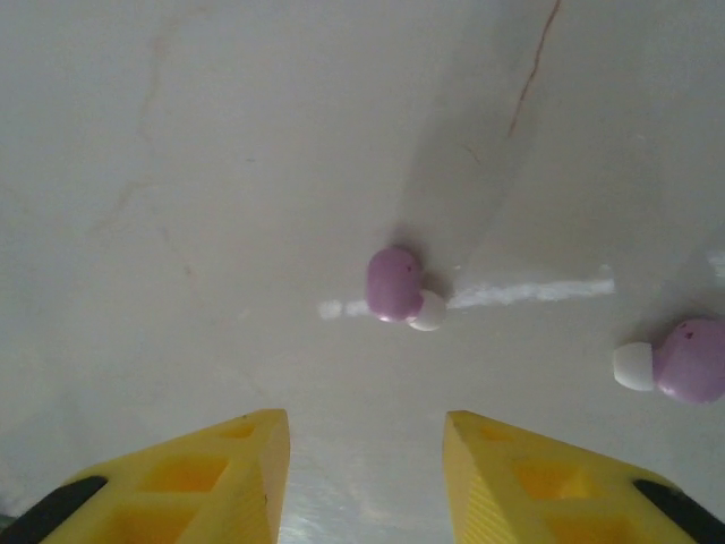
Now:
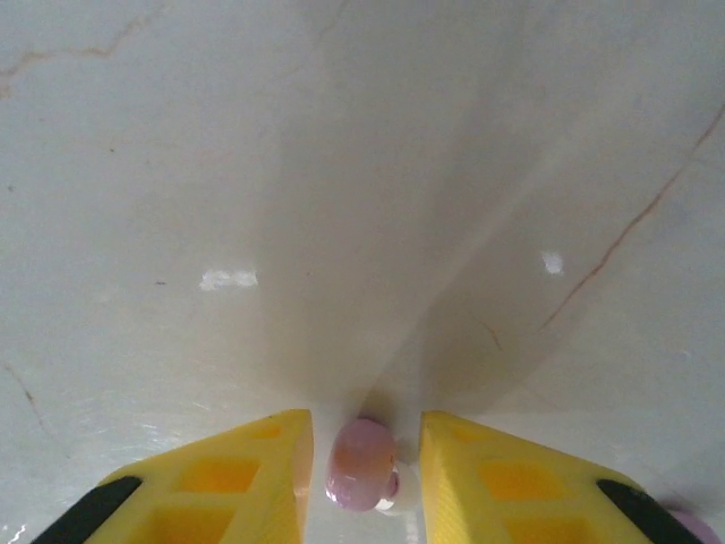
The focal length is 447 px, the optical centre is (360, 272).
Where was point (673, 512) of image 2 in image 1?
[696, 323]
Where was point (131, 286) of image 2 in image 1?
[234, 164]
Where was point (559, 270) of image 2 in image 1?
[504, 81]
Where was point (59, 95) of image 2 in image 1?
[186, 40]
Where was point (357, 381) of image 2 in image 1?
[384, 217]
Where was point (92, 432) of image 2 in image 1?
[223, 296]
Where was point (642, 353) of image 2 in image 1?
[601, 144]
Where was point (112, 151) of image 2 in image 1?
[214, 68]
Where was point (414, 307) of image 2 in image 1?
[408, 140]
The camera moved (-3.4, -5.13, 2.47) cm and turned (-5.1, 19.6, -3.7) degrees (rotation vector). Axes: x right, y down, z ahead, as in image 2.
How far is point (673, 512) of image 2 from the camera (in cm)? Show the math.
Match in image 1: (696, 323)
Lens distortion: small
Corrected for the turn = (696, 323) rotated by (5.1, -19.6, 3.7) degrees = (496, 291)
Disparity in y = 291 - 512 = -221 px
Pixels from centre = 291 - 272 = 19 px
Depth = (focal length * move down - pixels from centre * move ahead) / disparity = (447 * (-5.13) - 19 * 2.47) / (-221) = (-2293.11 - 46.93) / (-221) = -2340.04 / (-221) = 10.6 cm
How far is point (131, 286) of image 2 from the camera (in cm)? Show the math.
Match in image 1: (234, 164)
Lens distortion: small
Corrected for the turn = (234, 164) rotated by (5.1, -19.6, 3.7) degrees = (47, 81)
Disparity in y = 81 - 286 = -205 px
Pixels from centre = 81 - 272 = -191 px
Depth = (focal length * move down - pixels from centre * move ahead) / disparity = (447 * (-5.13) - (-191) * 2.47) / (-205) = (-2293.11 - (-471.77)) / (-205) = -1821.34 / (-205) = 8.9 cm
